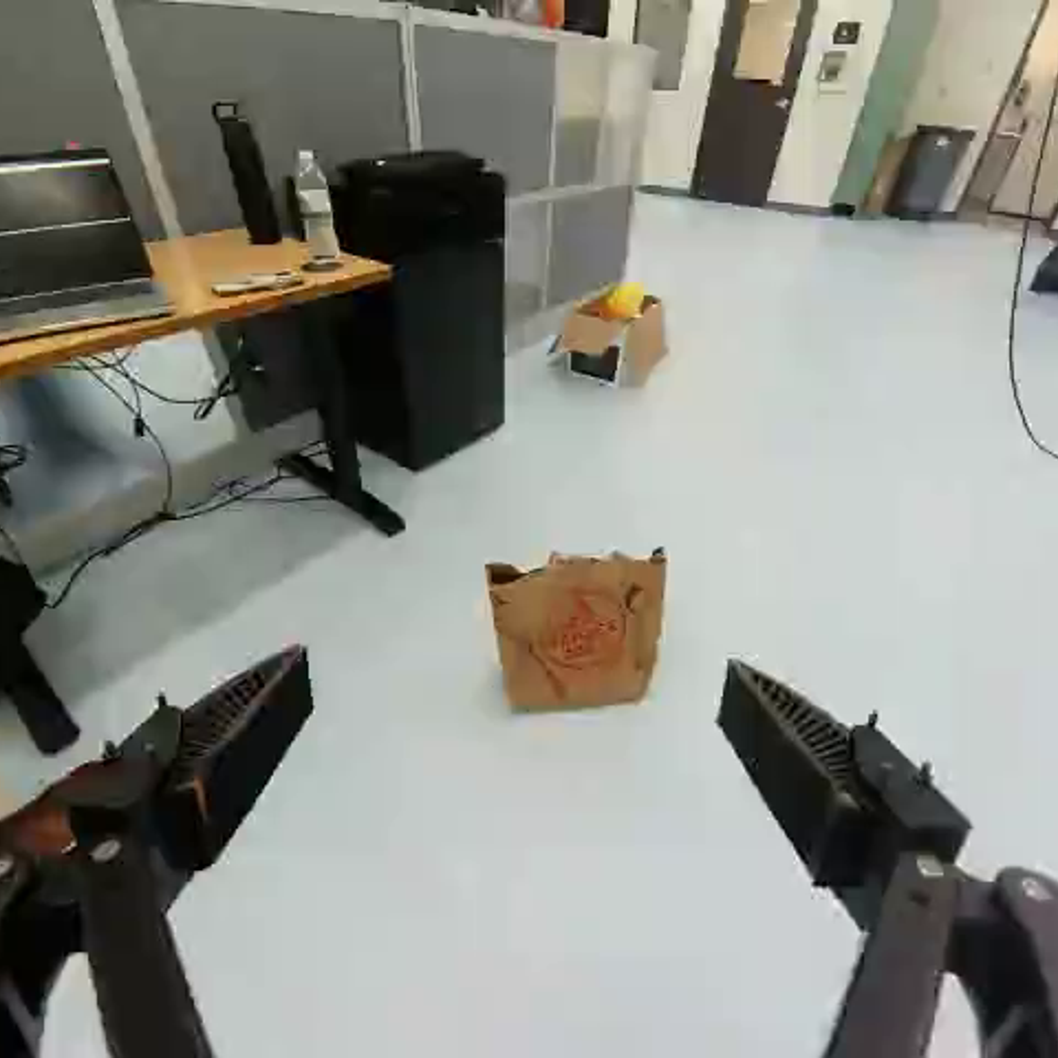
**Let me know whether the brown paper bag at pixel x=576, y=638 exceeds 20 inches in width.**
no

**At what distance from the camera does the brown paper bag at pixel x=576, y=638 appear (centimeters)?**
approximately 105.6 centimeters

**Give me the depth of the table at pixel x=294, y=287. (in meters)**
approximately 0.994 meters

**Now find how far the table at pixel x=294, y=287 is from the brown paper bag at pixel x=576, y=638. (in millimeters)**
approximately 864 millimeters

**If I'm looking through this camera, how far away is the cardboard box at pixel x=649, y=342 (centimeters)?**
approximately 239.9 centimeters

